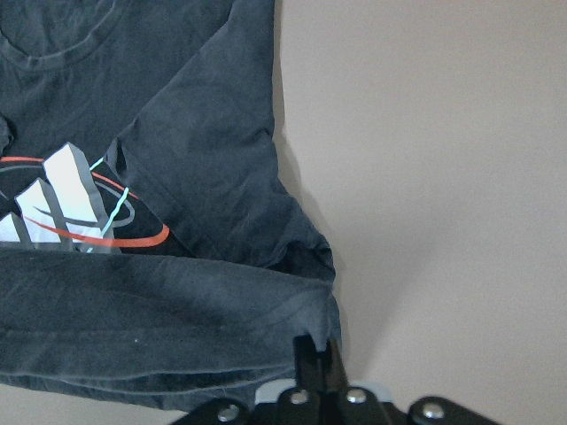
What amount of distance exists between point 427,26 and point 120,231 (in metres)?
0.321

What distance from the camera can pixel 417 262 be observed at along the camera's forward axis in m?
0.320

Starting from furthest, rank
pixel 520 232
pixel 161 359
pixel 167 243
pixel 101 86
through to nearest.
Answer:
pixel 101 86 > pixel 167 243 > pixel 520 232 > pixel 161 359

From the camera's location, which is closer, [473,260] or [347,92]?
[473,260]

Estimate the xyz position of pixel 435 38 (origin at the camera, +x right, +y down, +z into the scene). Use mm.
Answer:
(127, -145, 344)

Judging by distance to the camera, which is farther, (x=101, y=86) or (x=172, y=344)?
(x=101, y=86)

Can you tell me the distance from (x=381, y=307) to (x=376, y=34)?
0.761 ft

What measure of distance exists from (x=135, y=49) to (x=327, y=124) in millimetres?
199

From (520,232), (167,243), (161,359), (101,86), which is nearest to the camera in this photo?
(161,359)

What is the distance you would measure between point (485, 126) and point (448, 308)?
14.4 centimetres

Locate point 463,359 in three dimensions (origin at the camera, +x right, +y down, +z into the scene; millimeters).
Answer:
(135, 111, 308)

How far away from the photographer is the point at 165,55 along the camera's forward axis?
15.09 inches

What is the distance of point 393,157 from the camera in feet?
1.092

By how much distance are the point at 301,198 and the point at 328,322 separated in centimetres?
19.9

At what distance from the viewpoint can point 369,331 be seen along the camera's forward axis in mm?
327

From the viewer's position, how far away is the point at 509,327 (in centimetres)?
30.0

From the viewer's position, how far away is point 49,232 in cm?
38.4

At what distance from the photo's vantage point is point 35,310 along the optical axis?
8.85 inches

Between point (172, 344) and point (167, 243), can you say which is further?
point (167, 243)

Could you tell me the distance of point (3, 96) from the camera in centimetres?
41.9

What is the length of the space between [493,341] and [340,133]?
0.201 m

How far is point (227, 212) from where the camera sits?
33.0 centimetres

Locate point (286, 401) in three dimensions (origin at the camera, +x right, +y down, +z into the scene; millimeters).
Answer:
(1, 49, 106)
